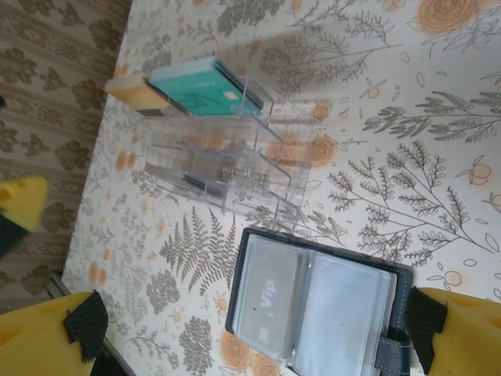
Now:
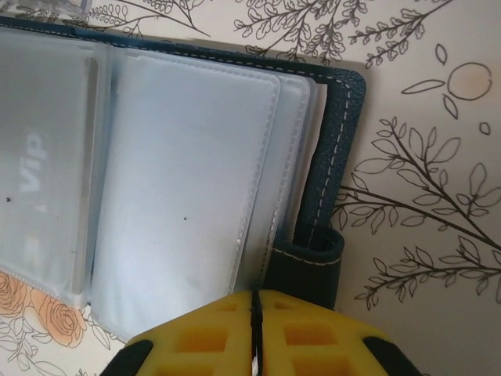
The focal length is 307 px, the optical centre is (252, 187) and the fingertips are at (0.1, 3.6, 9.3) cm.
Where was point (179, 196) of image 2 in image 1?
[338, 315]
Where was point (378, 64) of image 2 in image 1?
[416, 267]
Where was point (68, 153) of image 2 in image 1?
[286, 291]
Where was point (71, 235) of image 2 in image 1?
[284, 329]
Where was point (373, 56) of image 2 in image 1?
[413, 263]
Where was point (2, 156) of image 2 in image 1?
[253, 289]
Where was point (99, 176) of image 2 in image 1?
[301, 303]
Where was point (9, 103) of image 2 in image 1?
[260, 266]
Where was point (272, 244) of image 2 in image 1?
[379, 337]
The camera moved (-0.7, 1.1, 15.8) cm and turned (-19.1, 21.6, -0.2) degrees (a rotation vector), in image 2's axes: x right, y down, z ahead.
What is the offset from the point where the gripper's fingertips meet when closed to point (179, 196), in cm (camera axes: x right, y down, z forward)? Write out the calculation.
Match in image 1: (338, 315)
Lens distortion: small
Without the rotation = (338, 315) rotated by (19.1, -21.6, 0.2) degrees = (217, 203)
Disparity in x = 217 − 179 = 38 px
Pixels from centre = 217 − 252 = -35 px
Depth = (focal length × move right − pixels from centre × move ahead) / disparity = (307 × (-0.7) − (-35) × 15.8) / 38 = (-214.9 − (-553)) / 38 = 338.1 / 38 = 8.9 cm
Right of the camera = (x − centre x) × depth / focal length = (179 − 252) × 8.9 / 307 = -2.1 cm
Down from the camera = (y − centre y) × depth / focal length = (196 − 187) × 8.9 / 307 = 0.3 cm
From the fingertips = (right, down, depth) − fingertips = (-2.1, 0.3, 8.9) − (0.1, 3.6, 9.3) = (-2.2, -3.3, -0.4) cm
If I closed now, would that point be between the fingertips? no
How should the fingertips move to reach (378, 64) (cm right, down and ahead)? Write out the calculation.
Match in image 1: (416, 267)
Lens distortion: small
Without the rotation = (416, 267) rotated by (19.1, -21.6, 0.2) degrees = (284, 159)
Disparity in y = 159 − 64 = 95 px
Pixels from centre = 159 − 187 = -28 px
Depth = (focal length × move down − pixels from centre × move ahead) / disparity = (307 × 1.1 − (-28) × 15.8) / 95 = (337.7 − (-442.4)) / 95 = 780.1 / 95 = 8.2 cm
Right of the camera = (x − centre x) × depth / focal length = (378 − 252) × 8.2 / 307 = 3.4 cm
Down from the camera = (y − centre y) × depth / focal length = (64 − 187) × 8.2 / 307 = -3.3 cm
From the fingertips = (right, down, depth) − fingertips = (3.4, -3.3, 8.2) − (0.1, 3.6, 9.3) = (3.3, -6.9, -1.1) cm
If I closed now, would that point be between the fingertips? no
